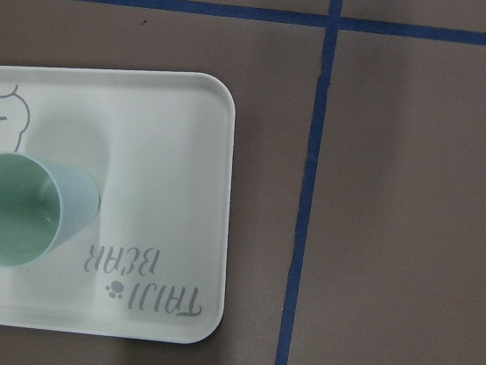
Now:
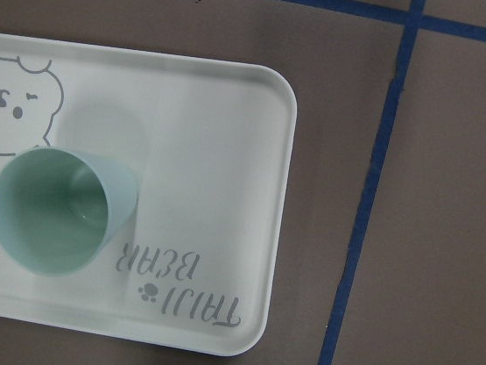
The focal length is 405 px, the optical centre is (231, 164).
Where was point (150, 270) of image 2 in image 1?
[115, 268]
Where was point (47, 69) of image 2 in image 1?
[14, 93]
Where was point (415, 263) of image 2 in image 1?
[358, 242]
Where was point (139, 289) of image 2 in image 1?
[106, 288]
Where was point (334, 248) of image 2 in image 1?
[283, 234]
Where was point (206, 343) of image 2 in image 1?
[171, 333]
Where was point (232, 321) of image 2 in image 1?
[194, 311]
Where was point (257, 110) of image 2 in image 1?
[201, 113]
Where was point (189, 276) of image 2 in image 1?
[151, 271]
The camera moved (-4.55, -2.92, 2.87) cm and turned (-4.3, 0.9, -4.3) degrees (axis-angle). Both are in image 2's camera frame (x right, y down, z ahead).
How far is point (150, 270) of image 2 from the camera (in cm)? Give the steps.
Same point in image 1: (115, 268)
Lens distortion: small
Corrected for the turn = (115, 268) rotated by (4.3, -0.9, 4.3) degrees = (104, 228)
Disparity in x = 104 − 150 = -46 px
Pixels from centre = 104 − 231 = -127 px
Depth = (focal length × move right − pixels from centre × move ahead) ÷ disparity = (405 × (-4.55) − (-127) × 2.87) ÷ (-46) = (-1842.75 − (-364.49)) ÷ (-46) = -1478.26 ÷ (-46) = 32.1 cm
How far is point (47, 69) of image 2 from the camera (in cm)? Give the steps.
Same point in image 1: (14, 93)
Lens distortion: small
Corrected for the turn = (14, 93) rotated by (4.3, -0.9, 4.3) degrees = (9, 44)
Disparity in x = 9 − 47 = -38 px
Pixels from centre = 9 − 231 = -222 px
Depth = (focal length × move right − pixels from centre × move ahead) ÷ disparity = (405 × (-4.55) − (-222) × 2.87) ÷ (-38) = (-1842.75 − (-637.14)) ÷ (-38) = -1205.61 ÷ (-38) = 31.7 cm
